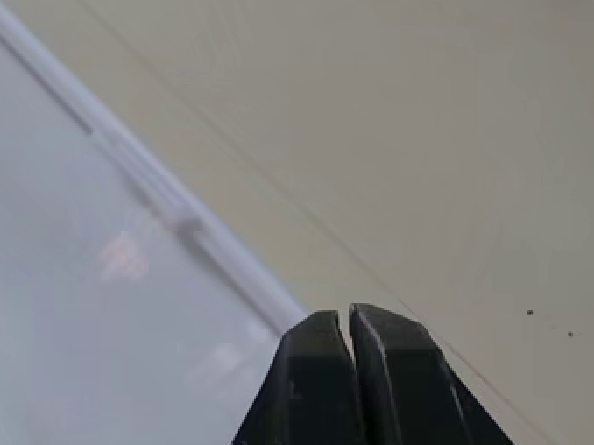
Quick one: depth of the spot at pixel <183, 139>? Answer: ~26.6 cm
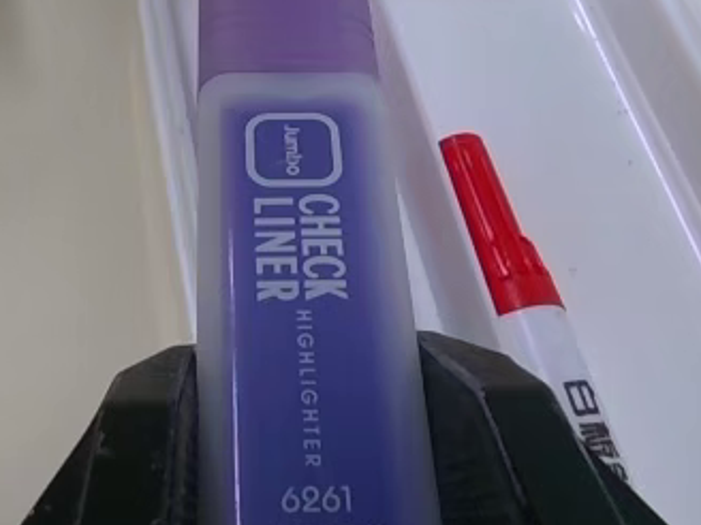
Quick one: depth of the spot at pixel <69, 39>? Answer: ~15.4 cm
